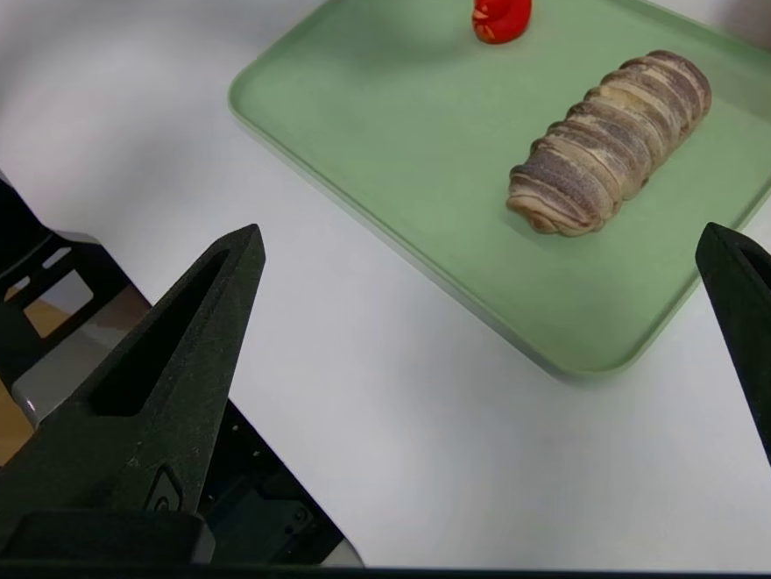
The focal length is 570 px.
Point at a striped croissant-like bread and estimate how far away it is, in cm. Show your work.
Location: (602, 150)
Edges: (530, 223), (691, 62)
Apparent span = √((691 - 530)² + (223 - 62)²) = 228 px
True span ≈ 14.7 cm
Depth = focal length · true span / apparent span = 570 · 14.7 / 228 = 36.8 cm
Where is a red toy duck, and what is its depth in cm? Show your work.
Location: (505, 1)
Edges: (473, 12), (531, 14)
Apparent span = √((531 - 473)² + (14 - 12)²) = 58 px
True span ≈ 4.5 cm
Depth = focal length · true span / apparent span = 570 · 4.5 / 58 = 44.2 cm
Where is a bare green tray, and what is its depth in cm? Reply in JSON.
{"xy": [403, 108], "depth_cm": 43.5}
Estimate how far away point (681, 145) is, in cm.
37.8
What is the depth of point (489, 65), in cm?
43.9
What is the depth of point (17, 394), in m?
0.506
